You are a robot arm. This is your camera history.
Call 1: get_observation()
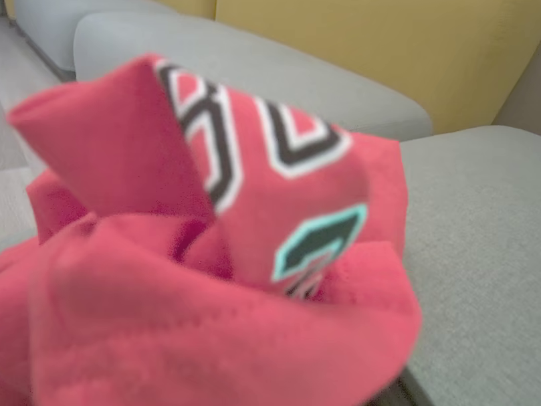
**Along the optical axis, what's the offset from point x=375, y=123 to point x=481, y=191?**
-0.268 m

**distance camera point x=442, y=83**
0.871 m

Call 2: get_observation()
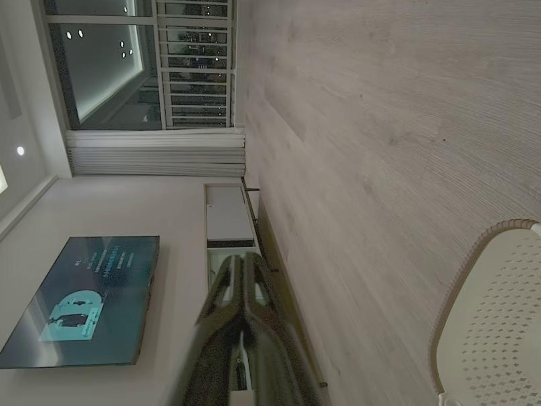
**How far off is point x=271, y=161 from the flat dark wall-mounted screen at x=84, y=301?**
1.621 m

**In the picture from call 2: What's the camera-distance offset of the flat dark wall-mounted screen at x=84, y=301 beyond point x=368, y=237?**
0.927 m

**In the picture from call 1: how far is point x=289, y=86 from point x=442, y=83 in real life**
0.412 m

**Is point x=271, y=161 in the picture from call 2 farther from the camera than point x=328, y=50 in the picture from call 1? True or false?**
True

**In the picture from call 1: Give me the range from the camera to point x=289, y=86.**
0.737 m

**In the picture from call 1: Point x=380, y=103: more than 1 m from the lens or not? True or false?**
False

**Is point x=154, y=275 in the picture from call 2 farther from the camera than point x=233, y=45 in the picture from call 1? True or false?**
True

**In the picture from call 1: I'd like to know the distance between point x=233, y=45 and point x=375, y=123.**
0.516 m

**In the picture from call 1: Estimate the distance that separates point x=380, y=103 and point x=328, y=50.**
0.446 m

